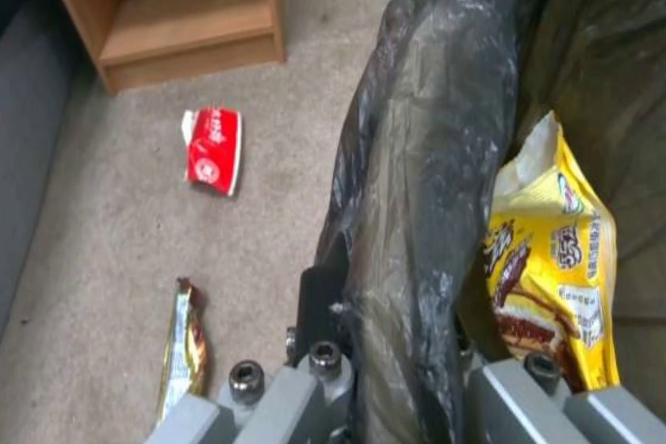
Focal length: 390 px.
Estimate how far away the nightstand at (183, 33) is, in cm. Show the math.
Real size ≈ 41.7 cm
Opposite edges: (79, 33), (284, 33)
Size in the image = 284 - 79 = 205 px
Depth = focal length × real size / size in the image = 390 × 41.7 / 205 = 79.3 cm
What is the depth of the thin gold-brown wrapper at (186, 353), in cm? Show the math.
Real size ≈ 6.6 cm
Opposite edges: (164, 351), (208, 356)
Size in the image = √((208 - 164)² + (356 - 351)²) = 44 px
Depth = focal length × real size / size in the image = 390 × 6.6 / 44 = 58.5 cm
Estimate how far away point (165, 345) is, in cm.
58.1
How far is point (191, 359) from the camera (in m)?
0.554
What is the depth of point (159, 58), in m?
0.855
